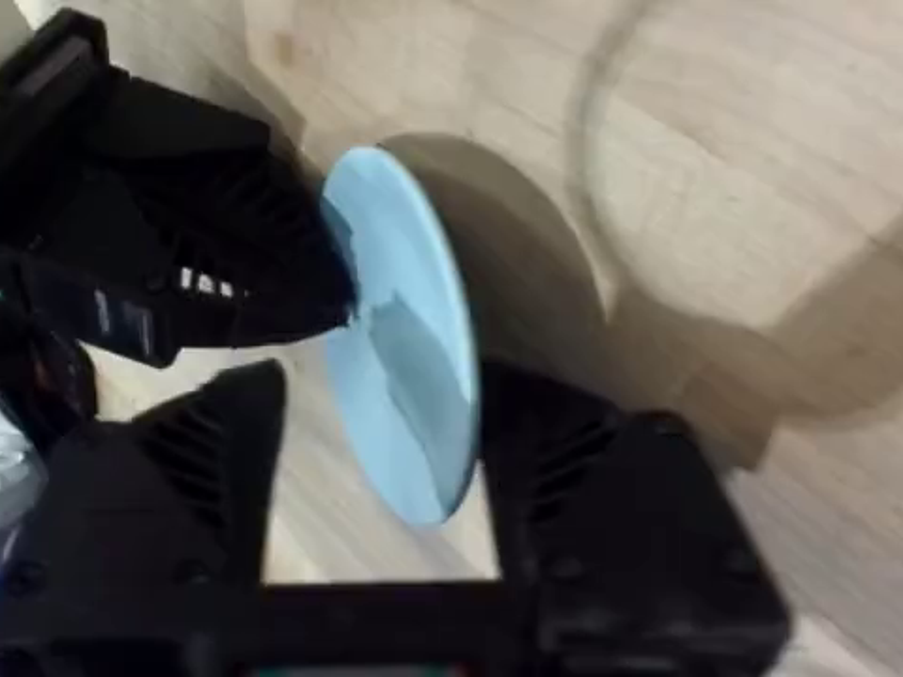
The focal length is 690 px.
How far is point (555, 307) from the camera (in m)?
0.195
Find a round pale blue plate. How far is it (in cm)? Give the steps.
Location: (399, 354)
Opposite edges: (363, 147), (432, 524)
Size in the image = √((432 − 363)² + (524 − 147)²) = 383 px
Actual size ≈ 10.7 cm
Distance = focal length × actual size / size in the image = 690 × 10.7 / 383 = 19.3 cm
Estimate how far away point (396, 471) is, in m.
0.219
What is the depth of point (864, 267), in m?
0.139
